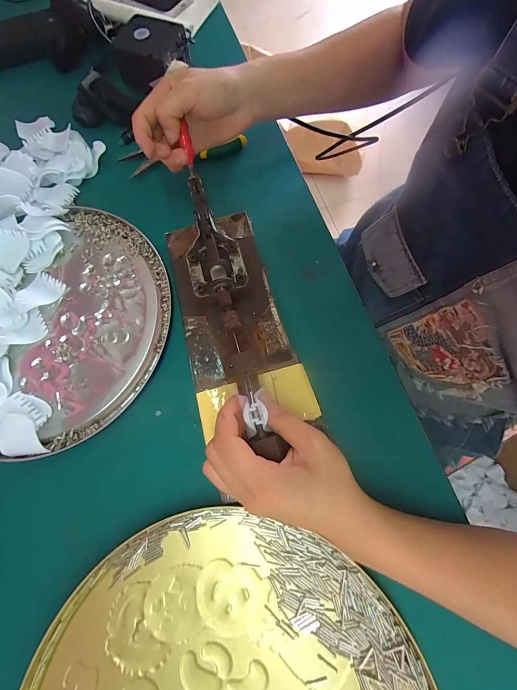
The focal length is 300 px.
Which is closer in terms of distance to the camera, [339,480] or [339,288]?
[339,480]

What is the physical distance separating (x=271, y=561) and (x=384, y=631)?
9.3 centimetres

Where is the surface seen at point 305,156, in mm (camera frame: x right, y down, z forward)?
(189, -772, 1135)

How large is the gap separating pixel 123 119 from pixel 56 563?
0.493 meters

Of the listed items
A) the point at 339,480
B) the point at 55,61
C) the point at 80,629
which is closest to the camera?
the point at 339,480

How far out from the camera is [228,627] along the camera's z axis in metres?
0.259

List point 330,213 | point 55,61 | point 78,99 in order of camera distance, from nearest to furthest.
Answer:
point 78,99
point 55,61
point 330,213

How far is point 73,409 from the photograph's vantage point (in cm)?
28.5

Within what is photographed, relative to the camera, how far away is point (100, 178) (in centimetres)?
34.6

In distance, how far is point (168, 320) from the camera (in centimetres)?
31.1

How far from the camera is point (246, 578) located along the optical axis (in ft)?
0.875

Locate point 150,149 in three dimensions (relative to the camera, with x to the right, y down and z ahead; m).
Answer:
(-0.097, -0.177, 0.242)

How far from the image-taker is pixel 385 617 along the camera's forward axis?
0.262 metres

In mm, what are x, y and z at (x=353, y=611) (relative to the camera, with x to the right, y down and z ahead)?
(72, 201, 263)

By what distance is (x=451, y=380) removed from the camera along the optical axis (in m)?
0.341

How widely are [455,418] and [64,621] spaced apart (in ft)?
1.450

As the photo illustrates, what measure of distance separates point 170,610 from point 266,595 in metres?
0.077

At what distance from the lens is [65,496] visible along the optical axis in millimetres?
280

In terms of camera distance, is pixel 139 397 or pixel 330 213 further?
pixel 330 213

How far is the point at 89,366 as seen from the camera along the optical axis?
294 millimetres

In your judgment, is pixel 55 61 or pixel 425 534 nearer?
pixel 425 534

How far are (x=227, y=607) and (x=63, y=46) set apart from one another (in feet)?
2.292

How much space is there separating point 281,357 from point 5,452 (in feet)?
0.882
